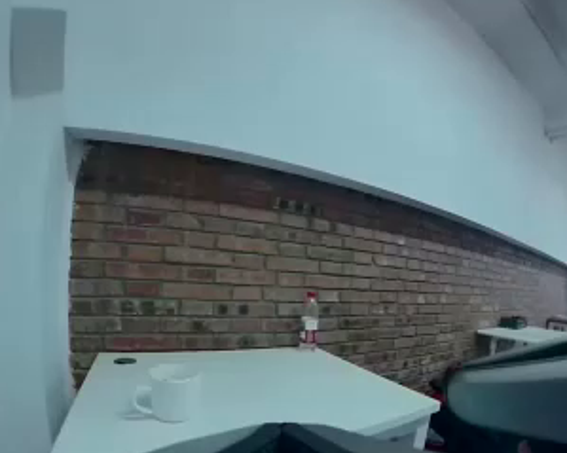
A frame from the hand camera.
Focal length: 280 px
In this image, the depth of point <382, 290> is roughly 125 centimetres.
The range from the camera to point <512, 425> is 9 centimetres.
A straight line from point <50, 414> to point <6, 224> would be 51 centimetres long.
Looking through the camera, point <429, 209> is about 135 centimetres away.
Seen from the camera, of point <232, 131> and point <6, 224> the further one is point <232, 131>.
